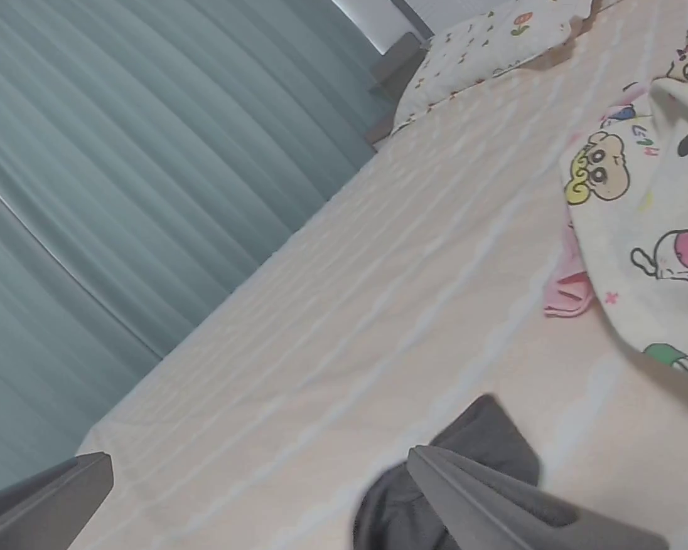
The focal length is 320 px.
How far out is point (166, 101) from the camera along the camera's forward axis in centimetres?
108.2

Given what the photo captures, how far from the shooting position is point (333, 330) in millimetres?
375

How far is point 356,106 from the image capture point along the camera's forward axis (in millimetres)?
1438

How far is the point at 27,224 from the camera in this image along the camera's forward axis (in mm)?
900

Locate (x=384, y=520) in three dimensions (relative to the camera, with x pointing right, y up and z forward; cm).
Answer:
(2.8, -12.6, 14.8)

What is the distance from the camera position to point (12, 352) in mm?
914

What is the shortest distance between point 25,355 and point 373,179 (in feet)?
5.107

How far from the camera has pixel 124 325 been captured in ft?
3.656

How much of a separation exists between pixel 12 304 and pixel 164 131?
1.003 metres

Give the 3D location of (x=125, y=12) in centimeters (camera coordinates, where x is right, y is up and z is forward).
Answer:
(-83.4, 116.4, 95.8)

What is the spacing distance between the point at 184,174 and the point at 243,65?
538mm

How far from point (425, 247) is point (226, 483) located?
32.6cm

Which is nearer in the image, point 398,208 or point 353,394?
point 353,394

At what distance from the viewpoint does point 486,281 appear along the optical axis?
0.891 feet

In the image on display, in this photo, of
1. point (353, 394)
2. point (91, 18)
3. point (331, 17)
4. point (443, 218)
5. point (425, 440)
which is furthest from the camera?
point (331, 17)

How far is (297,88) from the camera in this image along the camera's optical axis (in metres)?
1.307

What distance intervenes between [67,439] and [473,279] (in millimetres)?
1752

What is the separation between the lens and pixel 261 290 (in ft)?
2.454

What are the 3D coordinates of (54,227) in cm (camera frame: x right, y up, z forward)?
(-112.3, 21.3, 95.3)

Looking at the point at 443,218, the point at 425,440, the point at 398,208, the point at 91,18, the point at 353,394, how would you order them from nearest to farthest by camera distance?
the point at 425,440 → the point at 353,394 → the point at 443,218 → the point at 398,208 → the point at 91,18

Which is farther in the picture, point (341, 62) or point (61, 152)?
point (341, 62)

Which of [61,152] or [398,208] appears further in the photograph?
[61,152]

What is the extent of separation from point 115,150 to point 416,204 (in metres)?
1.178
